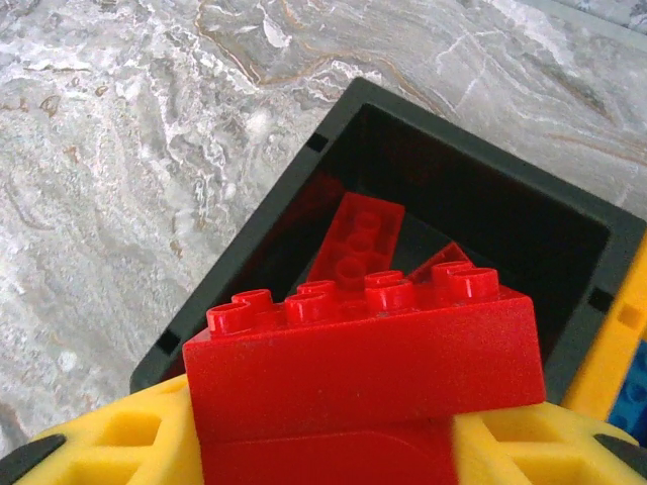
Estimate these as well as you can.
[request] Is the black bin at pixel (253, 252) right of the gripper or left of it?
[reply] left
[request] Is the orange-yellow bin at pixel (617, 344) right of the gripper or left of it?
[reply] right
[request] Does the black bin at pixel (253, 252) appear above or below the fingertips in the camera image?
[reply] above
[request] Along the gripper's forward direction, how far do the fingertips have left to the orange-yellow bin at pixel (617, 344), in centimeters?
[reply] 2.8
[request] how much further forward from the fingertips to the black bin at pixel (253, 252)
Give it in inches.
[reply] 2.3
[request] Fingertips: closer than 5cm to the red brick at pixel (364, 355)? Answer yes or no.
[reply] yes
